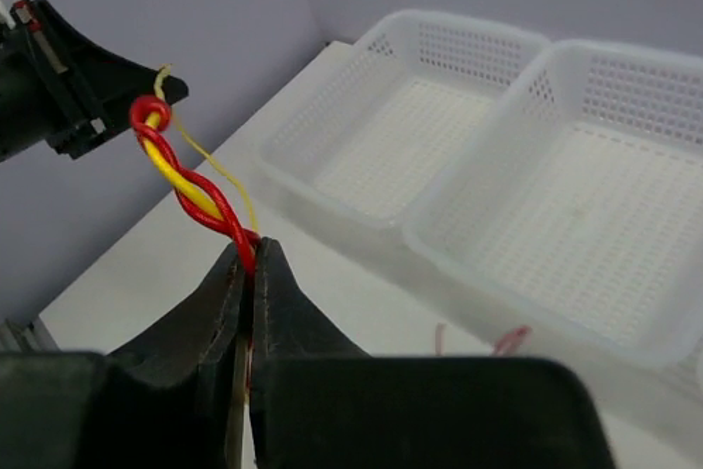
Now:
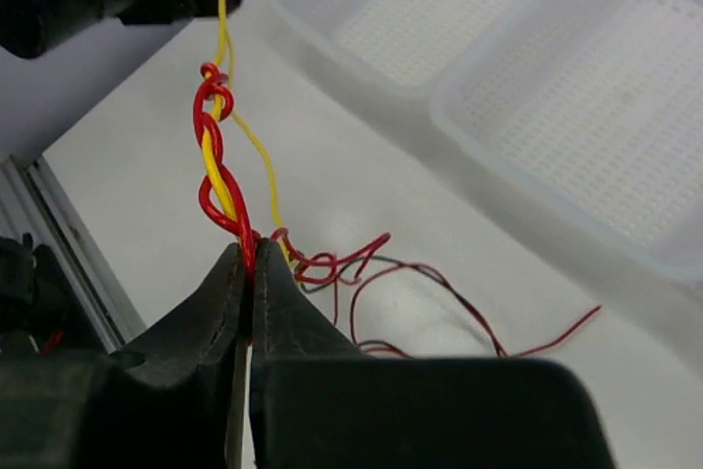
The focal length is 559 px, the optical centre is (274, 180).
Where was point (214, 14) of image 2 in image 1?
moved
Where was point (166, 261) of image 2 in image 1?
hidden
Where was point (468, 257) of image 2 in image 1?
hidden
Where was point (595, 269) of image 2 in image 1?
[583, 374]
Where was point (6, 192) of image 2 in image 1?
hidden
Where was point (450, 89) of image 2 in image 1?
[419, 216]
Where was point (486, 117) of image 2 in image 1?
[457, 241]
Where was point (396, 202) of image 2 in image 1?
[386, 329]
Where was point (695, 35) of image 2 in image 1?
[623, 157]
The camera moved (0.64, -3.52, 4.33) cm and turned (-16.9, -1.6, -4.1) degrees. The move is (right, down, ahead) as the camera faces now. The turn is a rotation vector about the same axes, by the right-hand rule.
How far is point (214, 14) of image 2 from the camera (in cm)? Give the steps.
In image 1: it moved, so can't triangulate
Estimated depth ≈ 40.5 cm
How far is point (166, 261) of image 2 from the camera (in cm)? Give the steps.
In image 1: hidden, so can't triangulate
Estimated depth ≈ 66.8 cm
